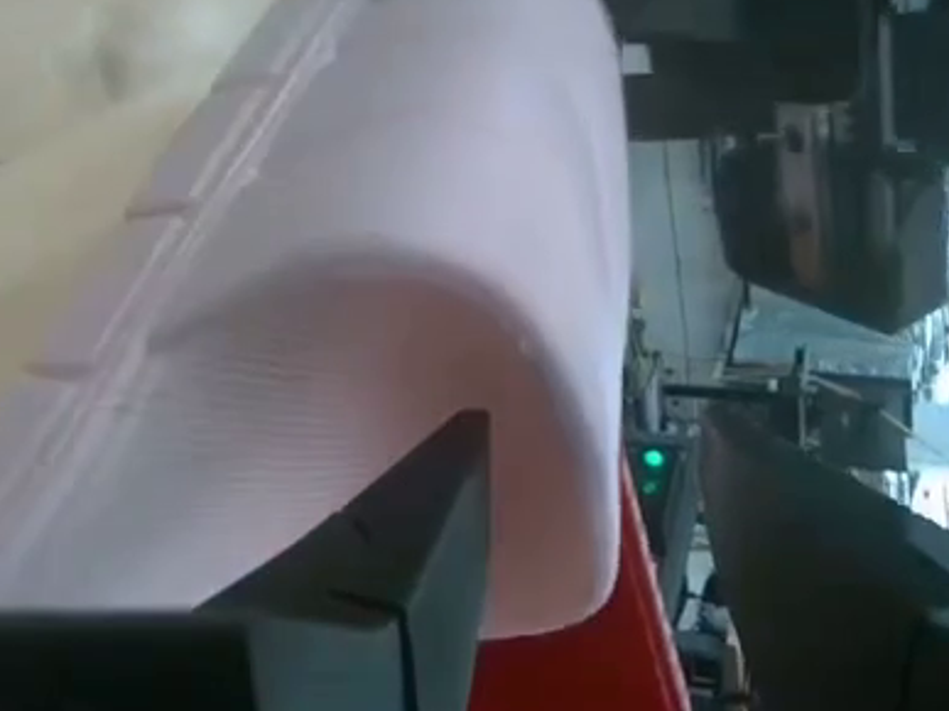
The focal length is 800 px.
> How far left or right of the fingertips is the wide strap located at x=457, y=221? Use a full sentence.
The lateral offset of the wide strap located at x=457, y=221 from the gripper fingertips is 16 mm to the left.
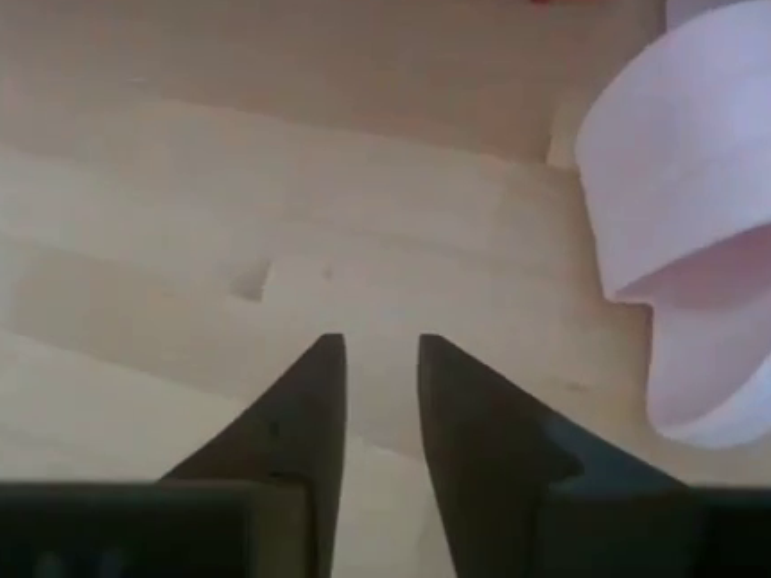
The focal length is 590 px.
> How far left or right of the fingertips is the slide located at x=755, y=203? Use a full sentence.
The lateral offset of the slide located at x=755, y=203 from the gripper fingertips is 116 mm to the right.
